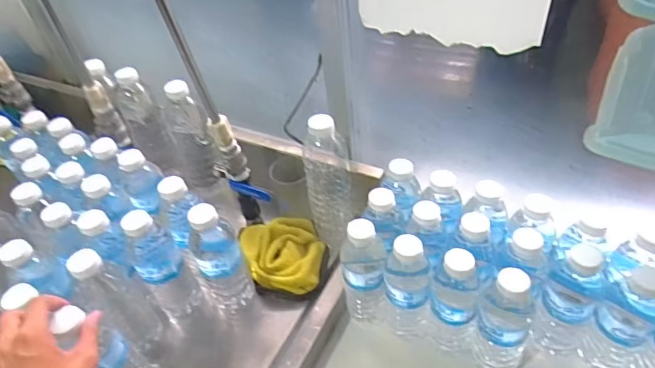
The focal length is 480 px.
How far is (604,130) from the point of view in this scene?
513mm

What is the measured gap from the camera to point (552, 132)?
56.2cm

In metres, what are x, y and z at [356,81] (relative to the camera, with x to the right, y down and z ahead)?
(0.040, -0.141, 0.657)

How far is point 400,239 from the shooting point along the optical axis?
1.779ft

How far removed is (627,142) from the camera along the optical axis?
1.678ft

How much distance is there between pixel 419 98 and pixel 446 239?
0.188 metres

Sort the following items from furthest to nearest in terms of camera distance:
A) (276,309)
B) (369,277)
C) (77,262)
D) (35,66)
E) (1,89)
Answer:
(35,66) → (1,89) → (276,309) → (369,277) → (77,262)

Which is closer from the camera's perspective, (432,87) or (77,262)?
(77,262)

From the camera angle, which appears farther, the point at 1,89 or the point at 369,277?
the point at 1,89

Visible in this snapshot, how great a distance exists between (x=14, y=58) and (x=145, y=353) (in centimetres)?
81.2

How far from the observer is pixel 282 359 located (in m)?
0.589

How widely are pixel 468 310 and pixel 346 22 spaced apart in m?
0.374

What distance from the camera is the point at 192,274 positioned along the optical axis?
62.5cm

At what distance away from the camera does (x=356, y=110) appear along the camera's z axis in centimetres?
68.4

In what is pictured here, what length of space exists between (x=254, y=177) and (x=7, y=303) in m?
0.374

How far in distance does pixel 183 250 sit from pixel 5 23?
0.793 metres

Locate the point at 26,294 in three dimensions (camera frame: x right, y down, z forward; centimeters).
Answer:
(-31.4, 11.5, 49.9)

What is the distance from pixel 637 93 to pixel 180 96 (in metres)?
0.562

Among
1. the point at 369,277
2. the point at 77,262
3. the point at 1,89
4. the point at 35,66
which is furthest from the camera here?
the point at 35,66

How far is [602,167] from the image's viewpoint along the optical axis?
1.789 feet

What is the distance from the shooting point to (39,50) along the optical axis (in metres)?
1.005

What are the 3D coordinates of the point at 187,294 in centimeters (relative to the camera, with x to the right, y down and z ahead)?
(-18.3, 14.4, 62.3)

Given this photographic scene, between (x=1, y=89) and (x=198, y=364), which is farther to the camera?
(x=1, y=89)
